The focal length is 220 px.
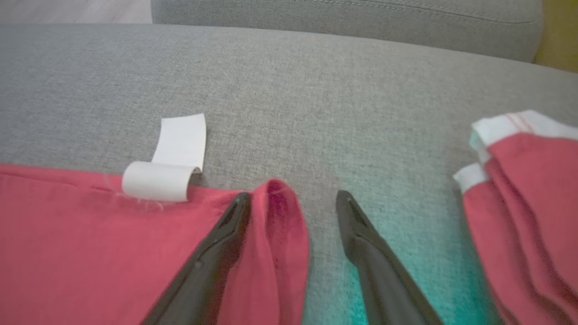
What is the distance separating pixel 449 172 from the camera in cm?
11.0

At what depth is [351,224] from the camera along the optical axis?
85mm

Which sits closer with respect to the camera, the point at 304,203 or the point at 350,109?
the point at 304,203

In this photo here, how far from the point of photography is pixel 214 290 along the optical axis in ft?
0.219

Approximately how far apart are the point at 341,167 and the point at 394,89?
0.239ft

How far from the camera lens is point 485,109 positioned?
0.134m

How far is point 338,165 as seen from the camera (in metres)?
0.111

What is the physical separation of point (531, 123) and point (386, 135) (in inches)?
2.22

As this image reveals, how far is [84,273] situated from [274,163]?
8.9cm

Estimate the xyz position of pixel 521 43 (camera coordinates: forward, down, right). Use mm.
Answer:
(255, -169, 286)

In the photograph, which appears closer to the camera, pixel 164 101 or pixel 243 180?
pixel 243 180

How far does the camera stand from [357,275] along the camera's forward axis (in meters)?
0.089

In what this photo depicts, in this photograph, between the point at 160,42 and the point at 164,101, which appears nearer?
the point at 164,101

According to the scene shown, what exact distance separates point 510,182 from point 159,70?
0.195m

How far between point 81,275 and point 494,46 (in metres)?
0.420

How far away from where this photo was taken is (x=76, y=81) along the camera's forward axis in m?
0.144

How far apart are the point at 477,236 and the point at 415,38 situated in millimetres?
276

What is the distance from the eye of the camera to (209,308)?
63 millimetres

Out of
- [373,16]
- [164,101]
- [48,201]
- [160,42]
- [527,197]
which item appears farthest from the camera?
[373,16]

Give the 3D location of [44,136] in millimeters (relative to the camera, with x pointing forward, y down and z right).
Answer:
(120, -25, -140)

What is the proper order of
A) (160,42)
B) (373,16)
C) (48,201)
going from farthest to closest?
1. (373,16)
2. (160,42)
3. (48,201)

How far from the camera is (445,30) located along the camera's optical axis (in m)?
0.251

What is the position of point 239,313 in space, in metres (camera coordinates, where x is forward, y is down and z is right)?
(0.078, 0.048, -0.018)
